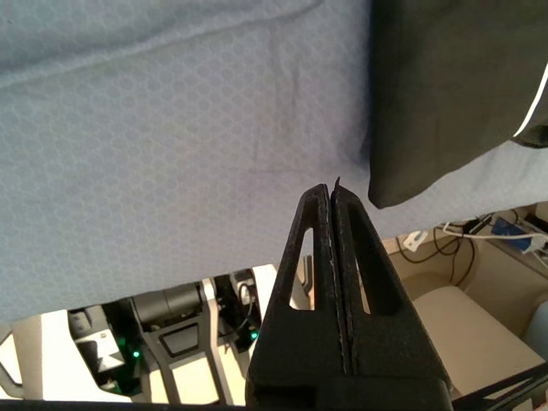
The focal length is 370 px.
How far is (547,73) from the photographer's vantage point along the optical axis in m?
0.205

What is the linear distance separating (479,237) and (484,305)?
0.837 ft

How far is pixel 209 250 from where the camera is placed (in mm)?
263

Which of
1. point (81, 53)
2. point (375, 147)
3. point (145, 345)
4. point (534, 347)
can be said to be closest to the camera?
point (81, 53)

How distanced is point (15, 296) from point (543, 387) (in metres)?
0.470

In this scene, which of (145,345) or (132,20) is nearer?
(132,20)

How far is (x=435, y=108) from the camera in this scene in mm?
216

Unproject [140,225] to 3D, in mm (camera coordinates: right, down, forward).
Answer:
(-81, 12, 230)

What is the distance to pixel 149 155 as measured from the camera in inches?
8.21

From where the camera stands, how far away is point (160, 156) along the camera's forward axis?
21.1cm

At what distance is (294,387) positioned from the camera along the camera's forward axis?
0.066m

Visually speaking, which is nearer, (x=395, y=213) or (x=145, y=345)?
(x=395, y=213)

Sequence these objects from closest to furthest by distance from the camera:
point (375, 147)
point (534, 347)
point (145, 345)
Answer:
1. point (375, 147)
2. point (145, 345)
3. point (534, 347)

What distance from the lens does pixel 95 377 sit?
2.264 feet

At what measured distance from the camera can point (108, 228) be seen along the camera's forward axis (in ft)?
0.730

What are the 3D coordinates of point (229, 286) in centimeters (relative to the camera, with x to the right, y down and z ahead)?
(-9.0, 17.0, 77.5)

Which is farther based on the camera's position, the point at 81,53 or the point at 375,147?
the point at 375,147

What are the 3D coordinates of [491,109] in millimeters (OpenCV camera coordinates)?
(136, -60, 219)

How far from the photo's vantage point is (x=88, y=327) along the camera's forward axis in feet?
2.118

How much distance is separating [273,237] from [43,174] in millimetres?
150

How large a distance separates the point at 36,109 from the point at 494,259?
1389 millimetres

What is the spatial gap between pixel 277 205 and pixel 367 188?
0.255 feet

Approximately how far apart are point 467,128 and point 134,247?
22.5cm
